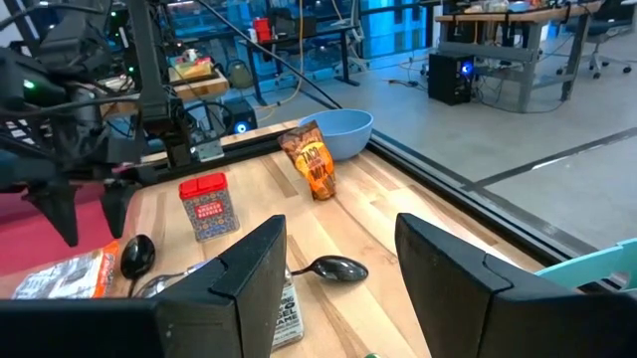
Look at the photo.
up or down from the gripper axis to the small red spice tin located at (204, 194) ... down
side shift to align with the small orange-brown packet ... left by 35 mm
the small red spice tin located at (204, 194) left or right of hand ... left
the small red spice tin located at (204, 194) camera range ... 444 mm
